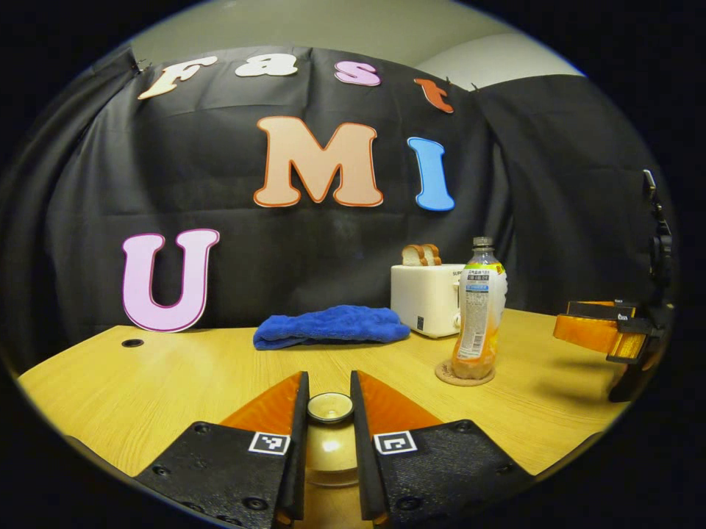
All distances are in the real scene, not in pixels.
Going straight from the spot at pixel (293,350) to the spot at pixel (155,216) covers 52.5 centimetres.
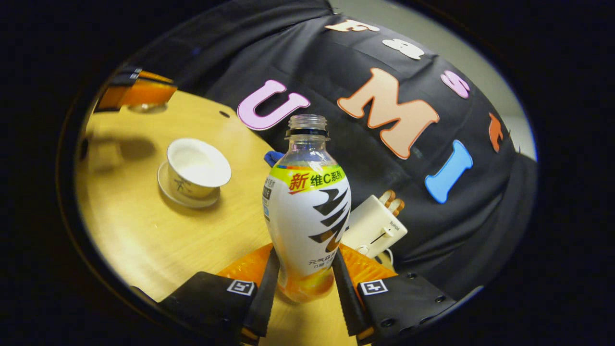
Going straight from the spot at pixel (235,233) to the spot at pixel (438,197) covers 71.5 centimetres.
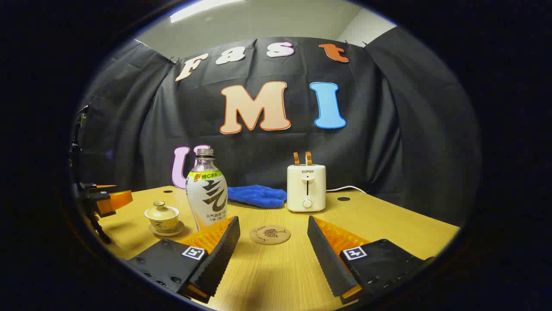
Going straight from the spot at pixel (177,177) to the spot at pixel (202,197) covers 82.5 centimetres.
